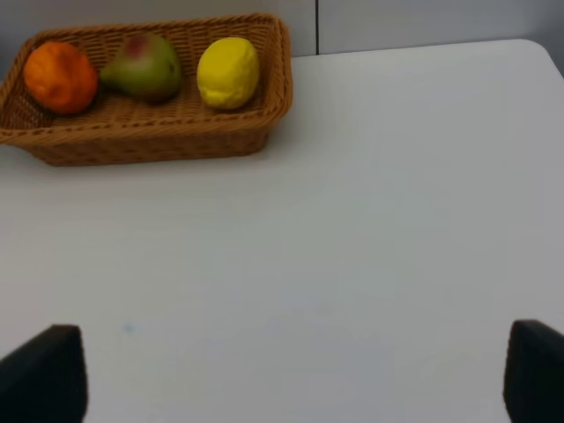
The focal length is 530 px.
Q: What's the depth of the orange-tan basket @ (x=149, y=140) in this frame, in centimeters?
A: 51.4 cm.
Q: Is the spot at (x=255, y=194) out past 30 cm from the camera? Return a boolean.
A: True
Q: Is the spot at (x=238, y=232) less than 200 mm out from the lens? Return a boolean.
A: False
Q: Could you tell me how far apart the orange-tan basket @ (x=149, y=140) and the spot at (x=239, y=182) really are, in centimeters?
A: The distance is about 9.5 cm.
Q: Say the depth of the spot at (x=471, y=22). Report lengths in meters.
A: Maybe 0.644 m.
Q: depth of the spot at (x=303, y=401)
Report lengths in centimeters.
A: Looks like 37.6 cm.
